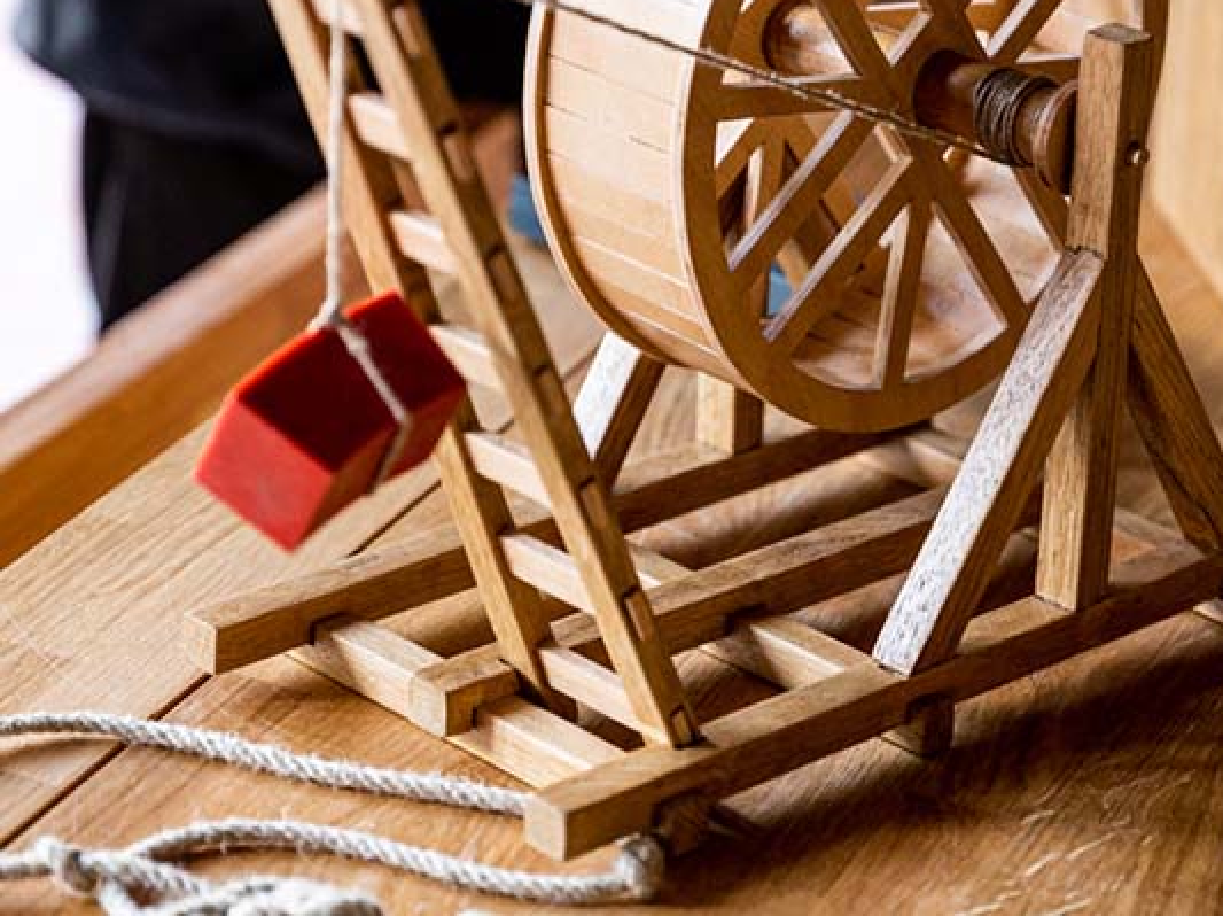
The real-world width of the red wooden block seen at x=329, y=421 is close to 6cm.
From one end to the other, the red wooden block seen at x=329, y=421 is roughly 9cm.
